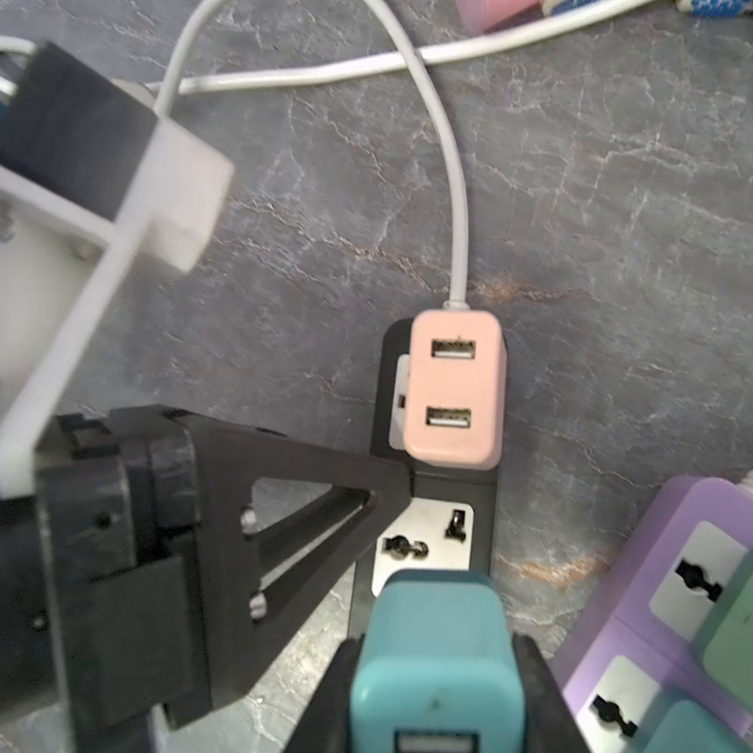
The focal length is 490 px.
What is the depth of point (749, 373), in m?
0.194
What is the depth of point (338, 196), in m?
0.239
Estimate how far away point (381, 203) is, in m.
0.234
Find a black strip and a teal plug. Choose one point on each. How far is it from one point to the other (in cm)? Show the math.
Black strip: at (455, 486), depth ~ 17.6 cm
Teal plug: at (432, 699), depth ~ 7.1 cm
Gap across the image ~ 1.3 cm
Depth gap = 17.6 - 7.1 = 10.5 cm
Distance = sqrt(gap across the image**2 + depth gap**2) = sqrt(1.3**2 + 10.5**2) = 10.6 cm
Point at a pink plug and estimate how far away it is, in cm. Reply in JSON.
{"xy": [455, 385], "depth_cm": 13.5}
